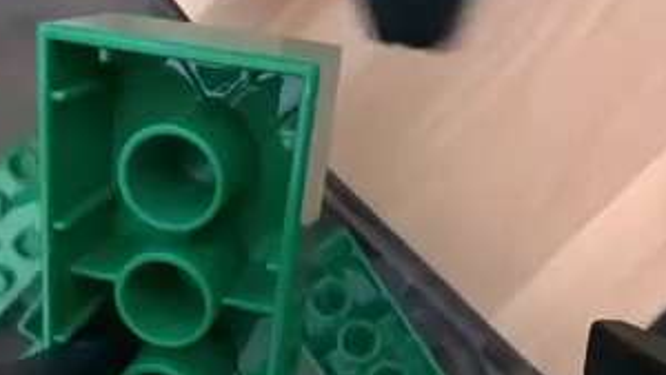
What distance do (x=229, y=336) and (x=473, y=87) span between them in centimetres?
15.7

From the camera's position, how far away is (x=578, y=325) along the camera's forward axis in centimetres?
25.6

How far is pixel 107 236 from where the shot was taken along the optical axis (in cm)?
10.3

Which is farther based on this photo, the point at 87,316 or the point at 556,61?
the point at 556,61

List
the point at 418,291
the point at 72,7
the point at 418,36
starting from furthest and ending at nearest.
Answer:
the point at 418,291 > the point at 72,7 > the point at 418,36

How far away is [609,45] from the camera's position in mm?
245

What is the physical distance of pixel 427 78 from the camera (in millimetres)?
239

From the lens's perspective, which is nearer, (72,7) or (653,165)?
(72,7)

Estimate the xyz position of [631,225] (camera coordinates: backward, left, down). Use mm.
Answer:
(-254, -103, 13)

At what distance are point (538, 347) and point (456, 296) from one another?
36 mm

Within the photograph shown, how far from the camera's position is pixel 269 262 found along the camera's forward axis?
9.8cm

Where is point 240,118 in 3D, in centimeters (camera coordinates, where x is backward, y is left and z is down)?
(-10.0, 1.3, -0.9)

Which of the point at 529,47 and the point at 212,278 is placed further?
the point at 529,47

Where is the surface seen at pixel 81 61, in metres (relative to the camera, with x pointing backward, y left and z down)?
(-0.093, 0.033, -0.016)

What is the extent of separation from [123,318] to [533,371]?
19.0 cm

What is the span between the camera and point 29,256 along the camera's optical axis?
210 millimetres

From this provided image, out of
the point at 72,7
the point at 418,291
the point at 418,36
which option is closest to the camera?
the point at 418,36

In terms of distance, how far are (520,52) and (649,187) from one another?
0.066 m

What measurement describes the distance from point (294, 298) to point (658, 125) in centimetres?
19.3

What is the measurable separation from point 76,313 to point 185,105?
33 millimetres

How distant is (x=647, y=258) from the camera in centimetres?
25.6

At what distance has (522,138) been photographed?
0.806ft

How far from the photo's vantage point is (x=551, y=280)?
253mm
